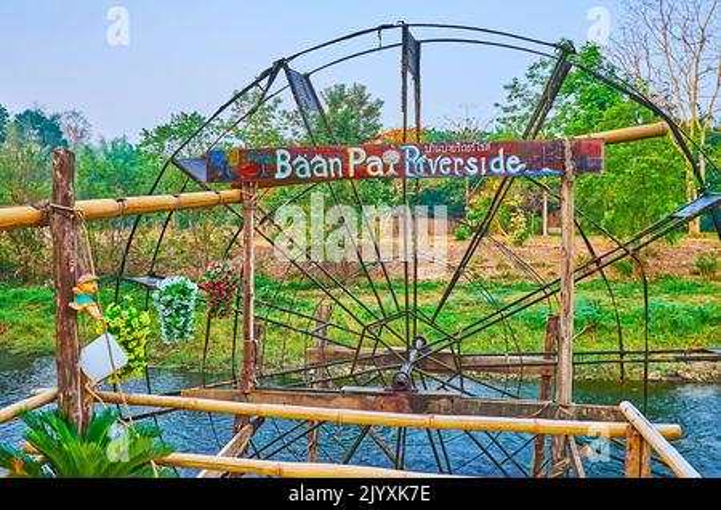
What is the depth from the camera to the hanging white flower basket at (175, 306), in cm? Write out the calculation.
Opposite edges: (174, 276), (174, 344)
Physical span across the line of sight ≈ 39.1 cm
Apparent span = 344 - 276 = 68 px
Focal length ≈ 710 px
Distance = focal length * physical span / apparent span = 710 * 39.1 / 68 = 408.2 cm
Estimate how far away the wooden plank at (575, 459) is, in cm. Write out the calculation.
Opposite edges: (573, 436), (574, 477)
Physical span across the line of sight ≈ 25.4 cm
Apparent span = sqrt((574 - 573)^2 + (477 - 436)^2) = 41 px
Distance = focal length * physical span / apparent span = 710 * 25.4 / 41 = 439.9 cm
